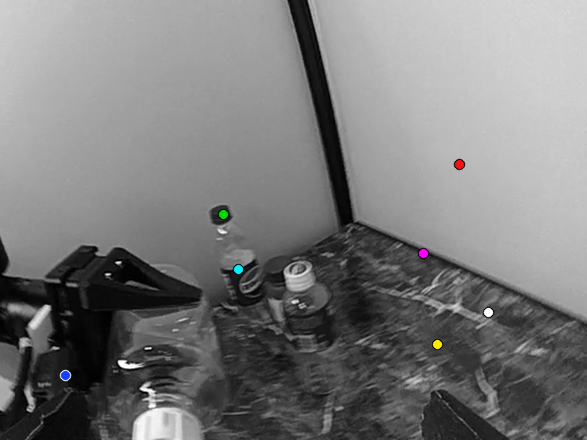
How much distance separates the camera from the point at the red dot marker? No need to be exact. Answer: 63 centimeters.
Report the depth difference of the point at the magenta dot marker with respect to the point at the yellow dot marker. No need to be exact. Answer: 20 centimeters.
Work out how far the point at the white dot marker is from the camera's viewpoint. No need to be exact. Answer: 58 centimeters.
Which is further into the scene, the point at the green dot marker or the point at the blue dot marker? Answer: The point at the green dot marker.
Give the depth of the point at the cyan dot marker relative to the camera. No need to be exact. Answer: 61 centimeters.
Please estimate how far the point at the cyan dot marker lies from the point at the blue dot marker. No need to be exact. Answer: 43 centimeters.
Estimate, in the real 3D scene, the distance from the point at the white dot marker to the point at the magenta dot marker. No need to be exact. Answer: 20 centimeters.
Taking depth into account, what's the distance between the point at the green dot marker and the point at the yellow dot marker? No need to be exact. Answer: 38 centimeters.
